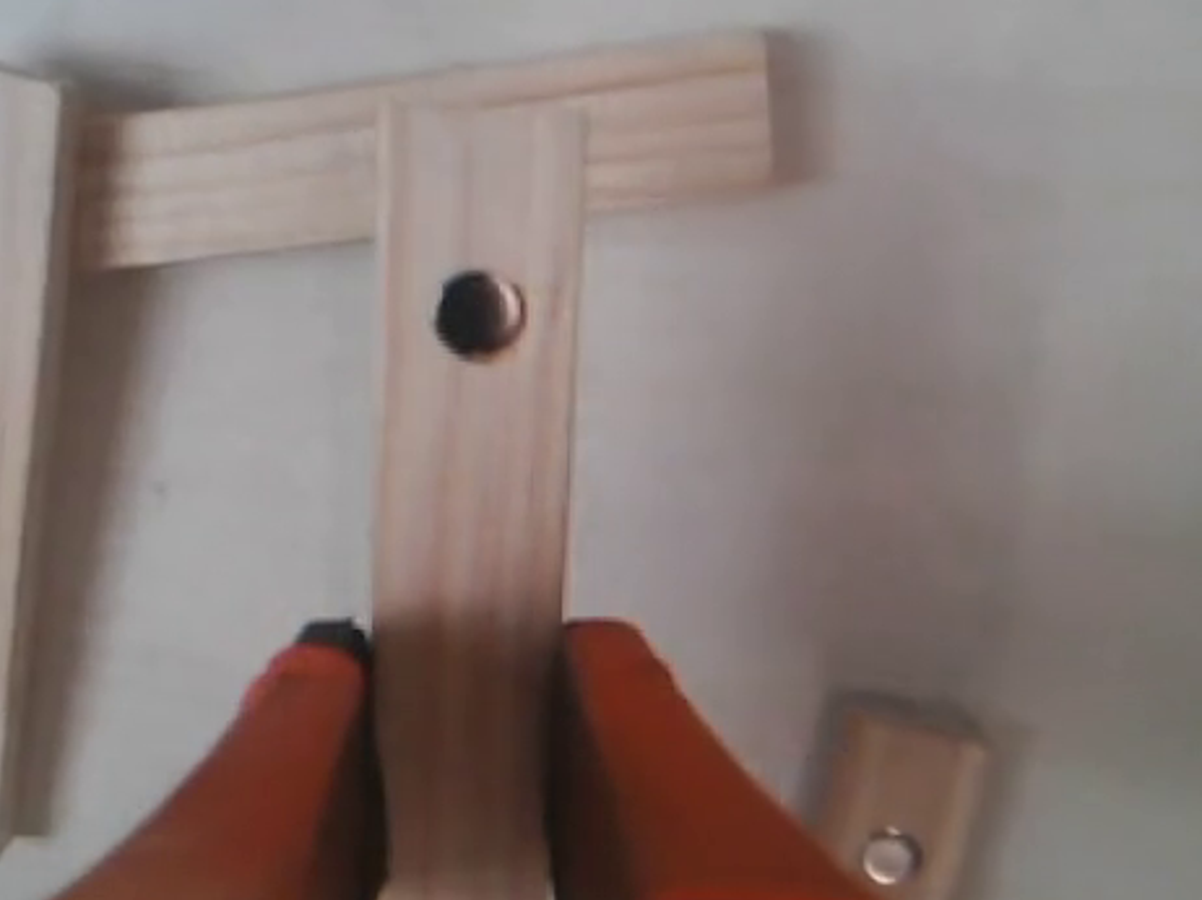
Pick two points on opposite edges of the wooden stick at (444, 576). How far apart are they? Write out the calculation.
True span ≈ 1.5 cm
Edge pixels: (374, 575), (562, 579)
Span in pixels = √((562 - 374)² + (579 - 575)²) = 188 px
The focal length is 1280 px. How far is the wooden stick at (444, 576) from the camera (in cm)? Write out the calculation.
Distance from the camera = focal length × true span / span in pixels = 1280 × 1.5 / 188 = 10.2 cm
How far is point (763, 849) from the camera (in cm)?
7.4
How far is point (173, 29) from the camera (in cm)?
15.6
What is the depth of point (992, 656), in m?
0.16
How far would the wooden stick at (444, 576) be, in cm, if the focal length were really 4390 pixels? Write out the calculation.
Distance from the camera = focal length × true span / span in pixels = 4390 × 1.5 / 188 = 35.0 cm
